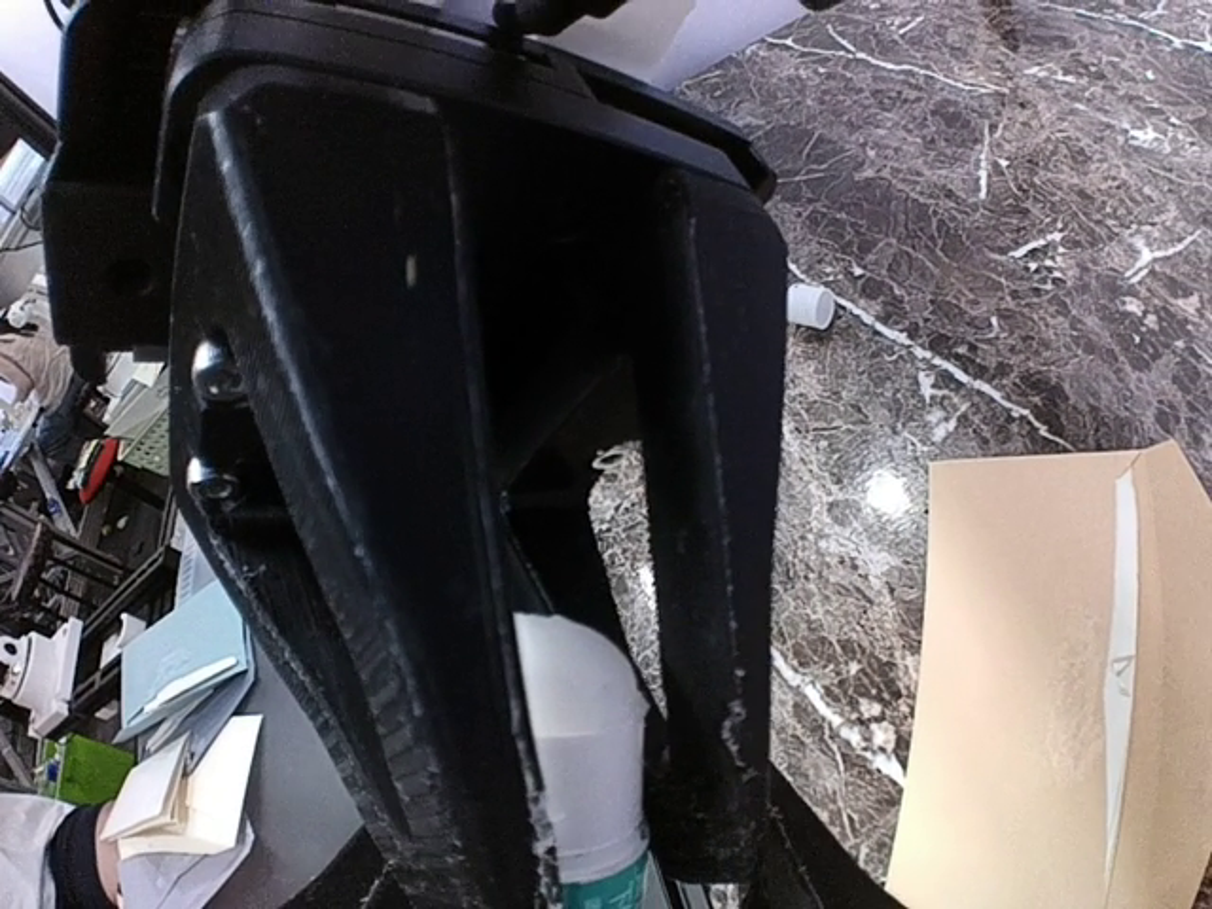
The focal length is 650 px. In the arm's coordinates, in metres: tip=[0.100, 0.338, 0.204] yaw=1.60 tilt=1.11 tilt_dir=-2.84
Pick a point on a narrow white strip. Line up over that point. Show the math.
Narrow white strip: pixel (1122, 648)
Going straight down, the gripper lands at: (590, 785)
Offset right in the image ≈ 0.141 m
Offset up in the image ≈ 0.035 m
Image right, in the arm's axes = (cos(yaw), sin(yaw)) = (cos(1.60), sin(1.60)) = (-0.029, 1.000)
Image up, in the arm's axes = (-sin(yaw), cos(yaw)) = (-1.000, -0.029)
Move = offset right × image right + offset up × image up = 0.141 × (-0.029, 1.000) + 0.035 × (-1.000, -0.029) = (-0.039, 0.140) m
Target = tip + move = (0.100, 0.338) + (-0.039, 0.140) = (0.061, 0.478) m
Length of the move = √((-0.039)² + 0.140²) = 0.145 m
Already lined up (within 0.02 m)? 0.145 ≥ 0.02, so no
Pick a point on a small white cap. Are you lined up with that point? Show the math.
Small white cap: pixel (809, 302)
Going straight down, the gripper lands at: (590, 785)
Offset right in the image ≈ 0.046 m
Offset up in the image ≈ 0.259 m
Image right, in the arm's axes = (cos(yaw), sin(yaw)) = (cos(1.60), sin(1.60)) = (-0.029, 1.000)
Image up, in the arm's axes = (-sin(yaw), cos(yaw)) = (-1.000, -0.029)
Move = offset right × image right + offset up × image up = 0.046 × (-0.029, 1.000) + 0.259 × (-1.000, -0.029) = (-0.260, 0.038) m
Target = tip + move = (0.100, 0.338) + (-0.260, 0.038) = (-0.160, 0.376) m
Length of the move = √((-0.260)² + 0.038²) = 0.263 m
Lined up (within 0.02 m)? 0.263 ≥ 0.02, so no
